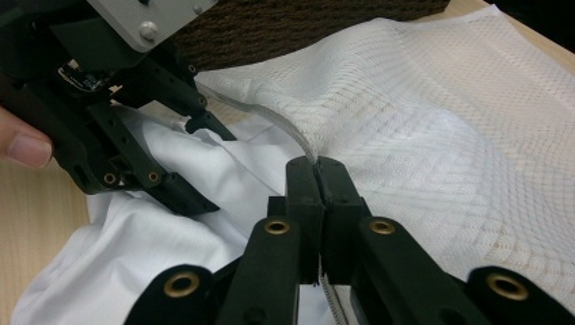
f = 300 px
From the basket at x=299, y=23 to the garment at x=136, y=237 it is twenty-four centimetres.
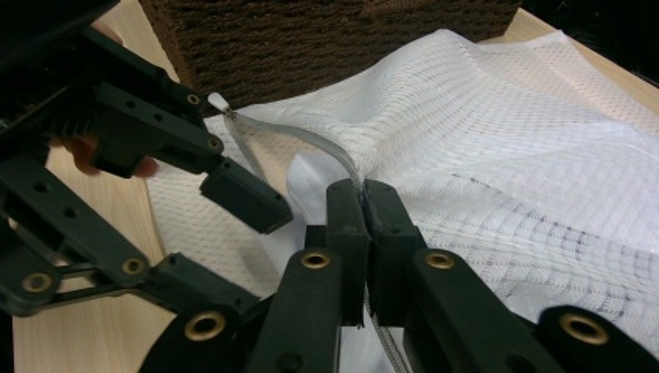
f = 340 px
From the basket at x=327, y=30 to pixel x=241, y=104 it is ten centimetres.
